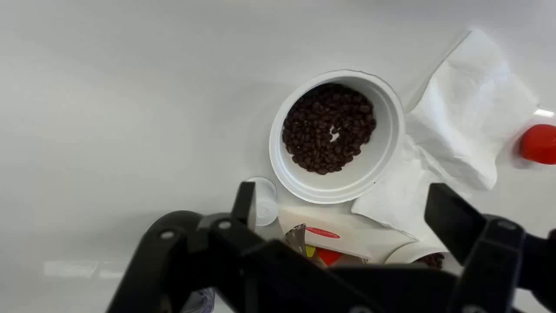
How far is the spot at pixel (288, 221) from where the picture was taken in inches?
Roughly 16.3 inches.
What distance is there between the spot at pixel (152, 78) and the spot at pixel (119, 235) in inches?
They're about 8.0 inches apart.
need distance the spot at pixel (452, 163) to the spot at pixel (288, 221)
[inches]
I'd say 9.4 inches.
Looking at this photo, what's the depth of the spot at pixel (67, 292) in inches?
The camera is 16.5 inches from the spot at pixel (67, 292).
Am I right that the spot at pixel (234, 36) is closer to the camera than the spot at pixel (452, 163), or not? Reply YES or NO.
YES.
